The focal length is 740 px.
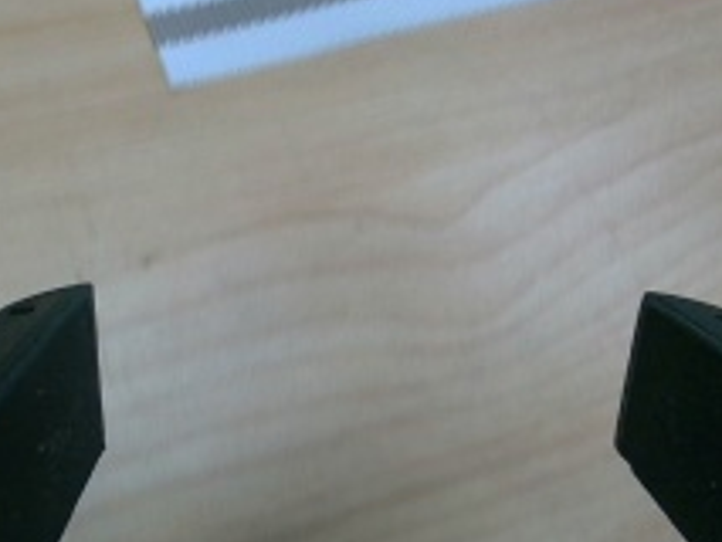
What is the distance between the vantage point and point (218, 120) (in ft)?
0.58

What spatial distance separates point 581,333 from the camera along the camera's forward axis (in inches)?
6.39

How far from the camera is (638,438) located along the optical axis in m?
0.10

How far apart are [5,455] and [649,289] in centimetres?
14.1

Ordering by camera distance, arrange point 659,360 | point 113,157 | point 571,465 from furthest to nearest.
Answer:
point 113,157 > point 571,465 > point 659,360

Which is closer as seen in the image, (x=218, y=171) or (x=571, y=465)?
(x=571, y=465)

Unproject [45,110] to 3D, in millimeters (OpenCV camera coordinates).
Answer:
(-77, -39, 174)

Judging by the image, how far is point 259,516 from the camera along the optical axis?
0.450ft

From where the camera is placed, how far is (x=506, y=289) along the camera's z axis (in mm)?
166

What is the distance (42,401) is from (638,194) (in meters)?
0.15

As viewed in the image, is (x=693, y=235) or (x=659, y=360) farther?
(x=693, y=235)

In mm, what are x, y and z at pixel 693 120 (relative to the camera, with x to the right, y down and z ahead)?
(82, -37, 193)

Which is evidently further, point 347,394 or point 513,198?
point 513,198

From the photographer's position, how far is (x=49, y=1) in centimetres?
18.9

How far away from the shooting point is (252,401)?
147 millimetres

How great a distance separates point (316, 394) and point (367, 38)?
0.318 ft

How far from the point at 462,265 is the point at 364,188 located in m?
0.03

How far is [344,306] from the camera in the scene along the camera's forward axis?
0.522 feet

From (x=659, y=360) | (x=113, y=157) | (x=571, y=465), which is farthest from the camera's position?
(x=113, y=157)

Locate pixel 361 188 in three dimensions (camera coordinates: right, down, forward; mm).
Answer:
(-1, -19, 174)

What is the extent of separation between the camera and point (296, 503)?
5.47 inches

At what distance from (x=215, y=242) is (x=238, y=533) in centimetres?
6.3

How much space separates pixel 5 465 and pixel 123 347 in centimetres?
8.0
